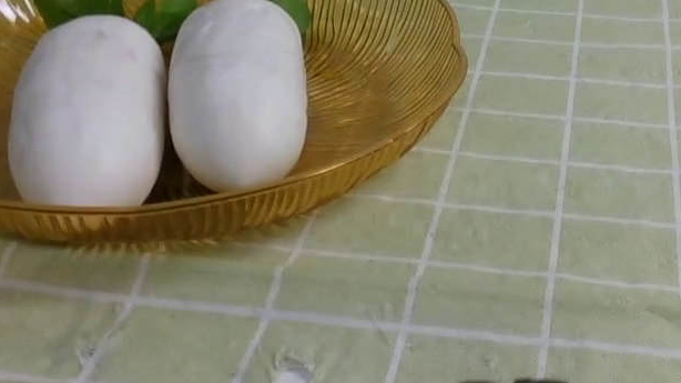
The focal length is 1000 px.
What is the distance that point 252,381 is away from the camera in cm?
32.8

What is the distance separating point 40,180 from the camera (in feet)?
1.219

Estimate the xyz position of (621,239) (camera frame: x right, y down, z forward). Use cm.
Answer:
(10.8, 1.9, 38.0)

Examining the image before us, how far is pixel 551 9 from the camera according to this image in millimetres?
565

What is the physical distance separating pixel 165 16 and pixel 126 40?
74 millimetres

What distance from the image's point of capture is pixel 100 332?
353 mm

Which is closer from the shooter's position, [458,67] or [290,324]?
[290,324]

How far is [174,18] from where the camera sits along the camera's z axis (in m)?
0.503

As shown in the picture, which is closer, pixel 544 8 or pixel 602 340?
pixel 602 340

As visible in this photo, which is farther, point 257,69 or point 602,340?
point 257,69

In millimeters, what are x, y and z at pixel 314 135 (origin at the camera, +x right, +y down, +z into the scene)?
(-11, -25, 453)

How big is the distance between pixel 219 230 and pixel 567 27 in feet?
0.852

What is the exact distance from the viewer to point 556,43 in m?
0.528

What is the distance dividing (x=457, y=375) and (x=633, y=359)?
5.9 cm

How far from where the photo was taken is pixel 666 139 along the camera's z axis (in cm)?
44.0

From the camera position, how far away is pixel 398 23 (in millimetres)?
505

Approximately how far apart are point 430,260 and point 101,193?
0.120 m

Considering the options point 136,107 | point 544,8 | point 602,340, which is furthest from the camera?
point 544,8

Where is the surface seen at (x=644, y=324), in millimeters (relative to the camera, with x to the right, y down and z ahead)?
(104, 46, 335)

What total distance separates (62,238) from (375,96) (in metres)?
0.166

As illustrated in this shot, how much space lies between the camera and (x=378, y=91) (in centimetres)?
48.2

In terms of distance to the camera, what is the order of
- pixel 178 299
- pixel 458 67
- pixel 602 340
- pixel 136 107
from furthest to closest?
1. pixel 458 67
2. pixel 136 107
3. pixel 178 299
4. pixel 602 340

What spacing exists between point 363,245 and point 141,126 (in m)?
0.095
